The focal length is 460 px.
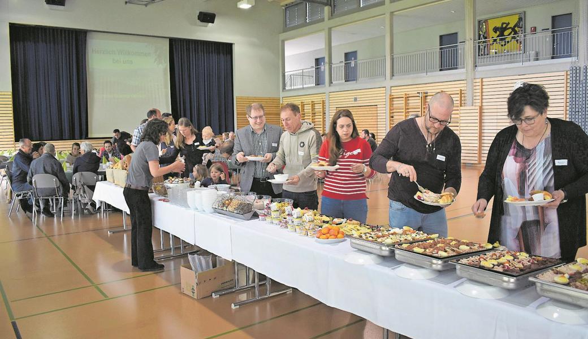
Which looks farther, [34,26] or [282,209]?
[34,26]

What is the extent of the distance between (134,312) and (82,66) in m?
14.1

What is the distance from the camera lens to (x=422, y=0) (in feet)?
49.8

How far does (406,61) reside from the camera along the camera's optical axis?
21.3m

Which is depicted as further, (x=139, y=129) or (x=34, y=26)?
(x=34, y=26)

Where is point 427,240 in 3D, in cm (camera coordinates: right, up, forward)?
(65, -35, 227)

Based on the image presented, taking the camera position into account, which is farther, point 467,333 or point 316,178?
point 316,178

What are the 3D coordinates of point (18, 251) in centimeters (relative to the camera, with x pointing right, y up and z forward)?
(-314, -94, 530)

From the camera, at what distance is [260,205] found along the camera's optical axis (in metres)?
3.36

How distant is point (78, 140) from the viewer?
15492 millimetres

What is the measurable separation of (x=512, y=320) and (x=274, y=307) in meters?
2.09

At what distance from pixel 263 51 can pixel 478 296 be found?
18.9 m

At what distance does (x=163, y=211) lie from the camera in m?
4.27

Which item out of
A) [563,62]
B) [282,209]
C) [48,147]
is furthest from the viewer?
[563,62]

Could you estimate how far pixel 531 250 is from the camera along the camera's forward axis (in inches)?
91.2

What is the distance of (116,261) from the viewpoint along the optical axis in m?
4.78

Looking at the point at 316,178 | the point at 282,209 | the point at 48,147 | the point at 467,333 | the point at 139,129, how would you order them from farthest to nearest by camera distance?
1. the point at 48,147
2. the point at 139,129
3. the point at 316,178
4. the point at 282,209
5. the point at 467,333

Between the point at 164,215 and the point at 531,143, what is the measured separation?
123 inches

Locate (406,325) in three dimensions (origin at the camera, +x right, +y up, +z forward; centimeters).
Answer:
(48, -66, 196)

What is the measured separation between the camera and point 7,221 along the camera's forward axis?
23.5ft

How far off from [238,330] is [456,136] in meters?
1.84

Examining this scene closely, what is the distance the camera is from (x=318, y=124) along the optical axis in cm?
1948

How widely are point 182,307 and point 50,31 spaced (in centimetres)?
1433
